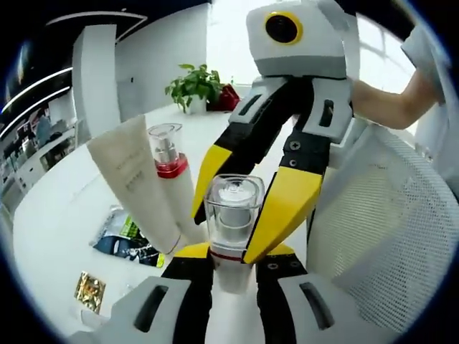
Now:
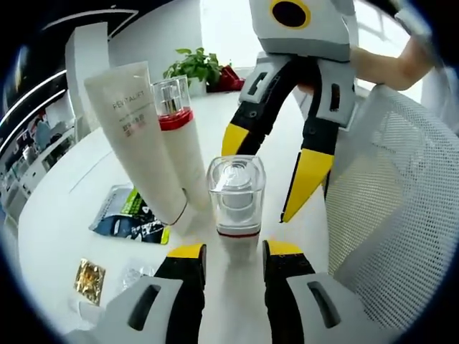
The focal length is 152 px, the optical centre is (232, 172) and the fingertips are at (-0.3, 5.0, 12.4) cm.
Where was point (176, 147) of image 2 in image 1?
[172, 192]
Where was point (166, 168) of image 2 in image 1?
[161, 208]
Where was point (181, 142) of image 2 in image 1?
[176, 189]
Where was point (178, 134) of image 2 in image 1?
[174, 182]
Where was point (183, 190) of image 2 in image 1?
[178, 225]
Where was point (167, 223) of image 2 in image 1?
[162, 252]
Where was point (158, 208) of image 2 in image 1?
[154, 241]
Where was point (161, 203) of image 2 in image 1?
[156, 238]
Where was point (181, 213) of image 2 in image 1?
[175, 244]
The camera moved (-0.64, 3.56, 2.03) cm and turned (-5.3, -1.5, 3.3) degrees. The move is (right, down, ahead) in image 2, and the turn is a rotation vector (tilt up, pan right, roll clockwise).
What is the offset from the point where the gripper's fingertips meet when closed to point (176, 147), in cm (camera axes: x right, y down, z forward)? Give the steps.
In image 1: (172, 192)
Lens distortion: too large to triangulate
Estimated depth ≈ 13.8 cm
Right of the camera ≈ -5.4 cm
Down from the camera ≈ -2.4 cm
From the fingertips = (right, down, depth) - fingertips = (-5.4, -2.4, 13.8) - (-0.3, 5.0, 12.4) = (-5.1, -7.4, 1.4) cm
Between the fingers? no
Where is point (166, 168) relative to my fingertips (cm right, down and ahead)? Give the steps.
In image 1: (161, 208)
Lens distortion: too large to triangulate
Estimated depth ≈ 13.0 cm
Right of the camera ≈ -6.1 cm
Down from the camera ≈ -0.4 cm
From the fingertips = (right, down, depth) - fingertips = (-6.1, -0.4, 13.0) - (-0.3, 5.0, 12.4) = (-5.8, -5.4, 0.6) cm
Between the fingers? no
